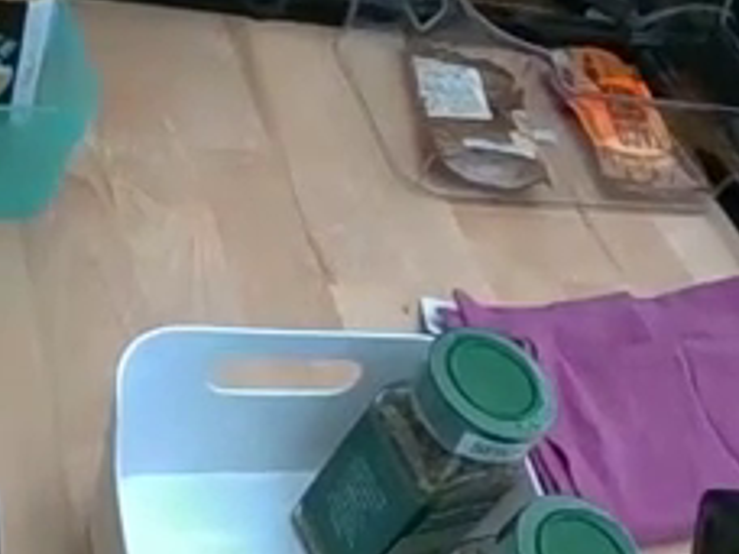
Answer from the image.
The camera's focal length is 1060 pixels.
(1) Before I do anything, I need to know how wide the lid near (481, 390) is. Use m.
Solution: 0.041 metres
